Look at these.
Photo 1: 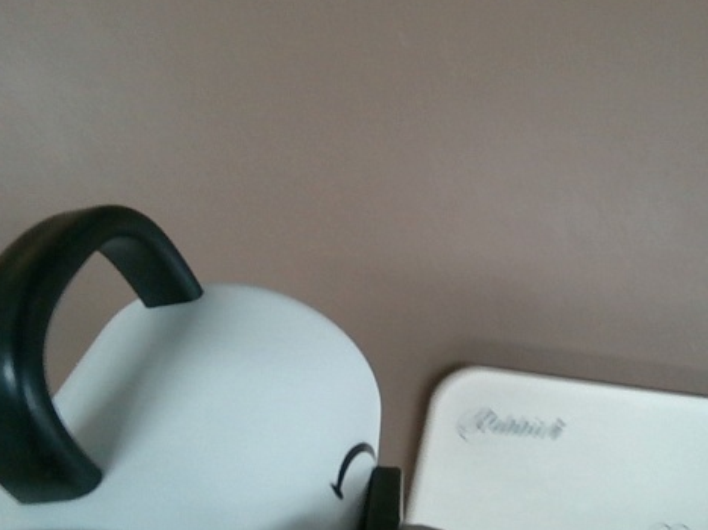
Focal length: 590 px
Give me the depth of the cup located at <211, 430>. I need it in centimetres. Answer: 11.6
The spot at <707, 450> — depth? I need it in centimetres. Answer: 47.6
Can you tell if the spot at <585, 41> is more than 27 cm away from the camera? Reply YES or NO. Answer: YES
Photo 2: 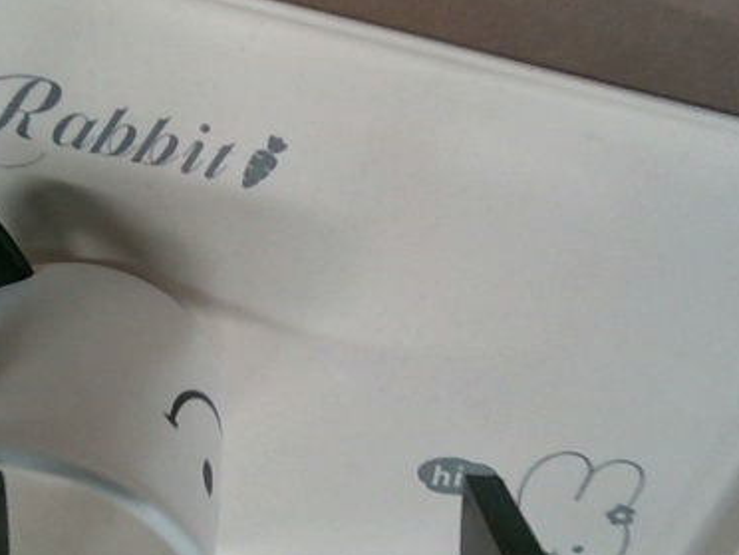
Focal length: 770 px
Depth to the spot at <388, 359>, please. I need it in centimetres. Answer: 24.2
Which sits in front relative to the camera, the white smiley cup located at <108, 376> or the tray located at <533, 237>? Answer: white smiley cup
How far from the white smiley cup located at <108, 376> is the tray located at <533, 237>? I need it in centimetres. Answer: 12.4
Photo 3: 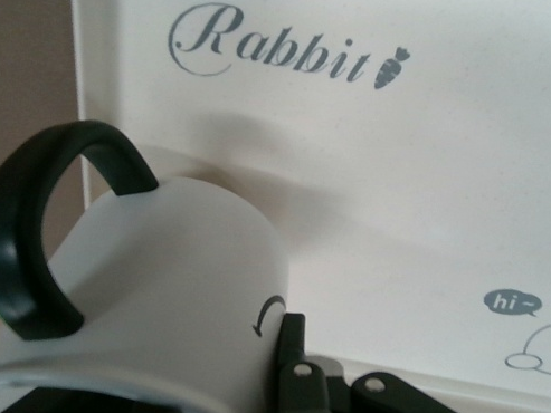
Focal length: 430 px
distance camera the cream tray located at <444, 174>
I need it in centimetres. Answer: 17.2
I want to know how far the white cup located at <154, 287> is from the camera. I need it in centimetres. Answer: 11.2
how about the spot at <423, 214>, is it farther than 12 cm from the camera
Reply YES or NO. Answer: YES
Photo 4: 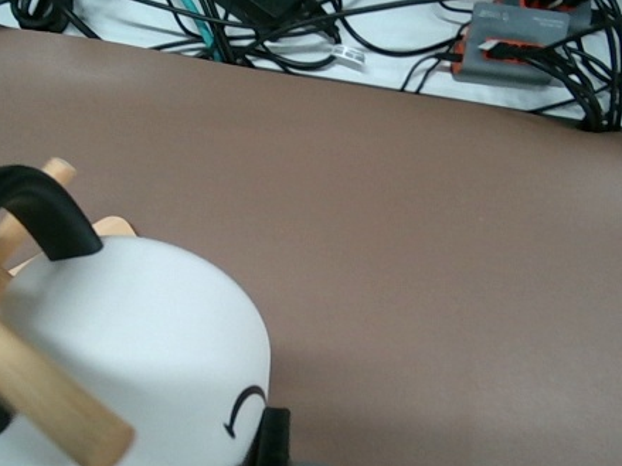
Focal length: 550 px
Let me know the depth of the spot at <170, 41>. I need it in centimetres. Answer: 50.0
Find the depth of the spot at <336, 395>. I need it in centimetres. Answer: 42.7
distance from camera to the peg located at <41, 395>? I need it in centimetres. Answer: 9.0
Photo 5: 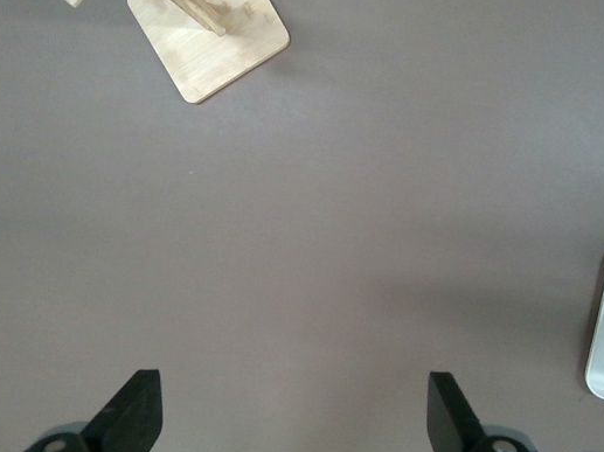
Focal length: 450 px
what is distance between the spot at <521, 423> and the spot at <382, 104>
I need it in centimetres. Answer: 48.8
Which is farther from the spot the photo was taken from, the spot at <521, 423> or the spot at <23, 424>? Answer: spot at <23, 424>
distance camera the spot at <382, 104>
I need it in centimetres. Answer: 58.3
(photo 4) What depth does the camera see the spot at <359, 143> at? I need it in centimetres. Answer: 49.6
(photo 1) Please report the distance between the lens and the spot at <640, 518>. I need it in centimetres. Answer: 47.5
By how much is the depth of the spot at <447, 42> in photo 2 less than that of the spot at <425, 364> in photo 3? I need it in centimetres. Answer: 3.3
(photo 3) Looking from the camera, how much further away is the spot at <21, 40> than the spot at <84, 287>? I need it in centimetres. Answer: 6.0
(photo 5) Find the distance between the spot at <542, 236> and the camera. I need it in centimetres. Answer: 58.4
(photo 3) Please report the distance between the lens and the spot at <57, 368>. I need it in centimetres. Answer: 9.1
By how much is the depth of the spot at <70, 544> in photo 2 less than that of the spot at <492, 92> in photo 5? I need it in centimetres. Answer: 36.1
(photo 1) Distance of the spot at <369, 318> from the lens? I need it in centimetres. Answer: 42.8
